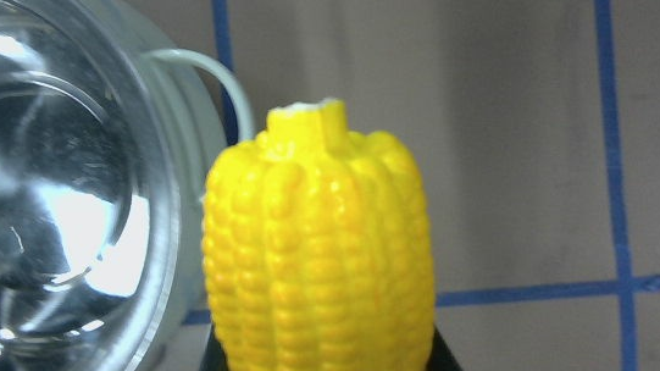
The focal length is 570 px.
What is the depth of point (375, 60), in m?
0.36
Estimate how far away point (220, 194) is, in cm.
11.5
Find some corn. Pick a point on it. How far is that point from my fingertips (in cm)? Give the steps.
Where the fingertips would meet: at (321, 352), depth ≈ 16.0 cm
Corn: at (319, 273), depth ≈ 10.7 cm
Ahead = object depth − fingertip depth = 10.7 − 16.0 = -5.3 cm
Right of the fingertips ≈ -0.5 cm
Down from the fingertips ≈ -3.4 cm
Straight-line distance = √(ahead² + right² + down²) = √((-5.3)² + (-0.5)² + (-3.4)²) = 6.3 cm
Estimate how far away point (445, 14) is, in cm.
36.0
